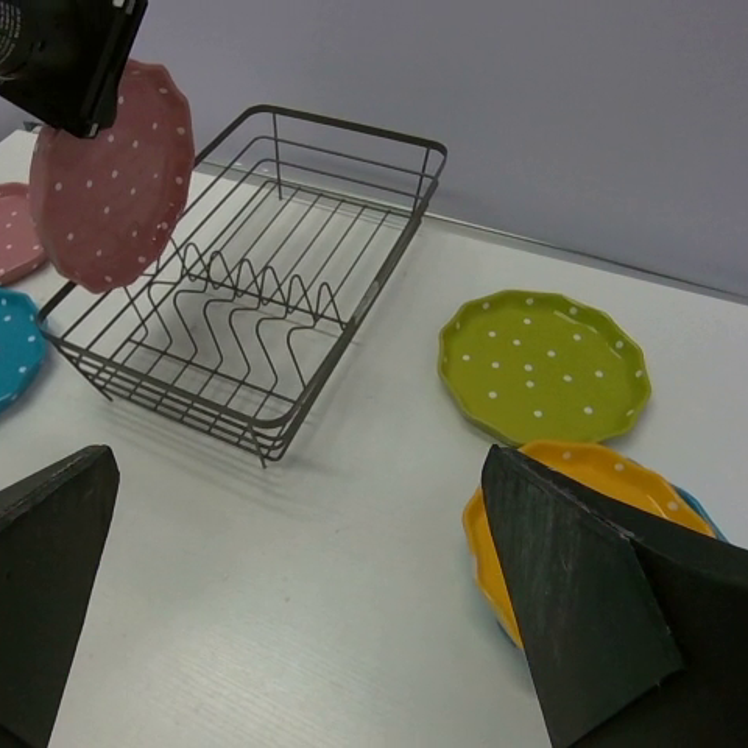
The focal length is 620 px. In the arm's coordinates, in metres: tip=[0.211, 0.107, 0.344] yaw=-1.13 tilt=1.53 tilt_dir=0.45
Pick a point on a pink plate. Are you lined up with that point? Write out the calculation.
Pink plate: at (108, 194)
Spot straight below the gripper: (326, 718)
Error right in the image ~ -0.171 m
Error up in the image ~ 0.359 m
Image right, in the arm's axes = (cos(yaw), sin(yaw)) = (cos(-1.13), sin(-1.13)) = (0.427, -0.904)
Image up, in the arm's axes = (-sin(yaw), cos(yaw)) = (0.904, 0.427)
Move = error right * image right + error up * image up = -0.171 * (0.427, -0.904) + 0.359 * (0.904, 0.427) = (0.252, 0.308) m
New position = tip + move = (0.211, 0.107) + (0.252, 0.308) = (0.463, 0.415) m
Length of the move = sqrt(0.252**2 + 0.308**2) = 0.398 m
Lined up (within 0.02 m)? 0.398 >= 0.02, so no
